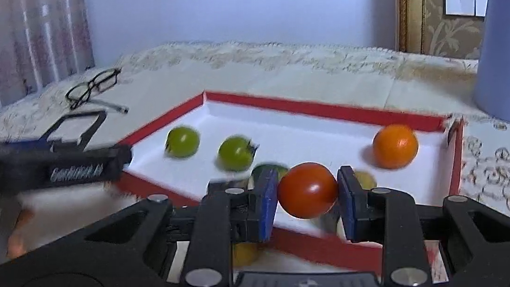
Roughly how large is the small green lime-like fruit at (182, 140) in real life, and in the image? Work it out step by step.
Real size: about 3.4 cm
Endpoints: (179, 158), (186, 126)
Size in the image = sqrt((186 - 179)^2 + (158 - 126)^2) = 33 px
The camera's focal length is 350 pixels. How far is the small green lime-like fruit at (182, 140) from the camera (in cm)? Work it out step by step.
Distance = focal length * real size / size in the image = 350 * 3.4 / 33 = 36.1 cm
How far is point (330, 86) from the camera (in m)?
0.547
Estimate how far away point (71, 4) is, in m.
1.181
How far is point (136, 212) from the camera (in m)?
0.078
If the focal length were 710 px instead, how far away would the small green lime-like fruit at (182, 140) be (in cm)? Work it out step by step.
Distance = focal length * real size / size in the image = 710 * 3.4 / 33 = 73.2 cm
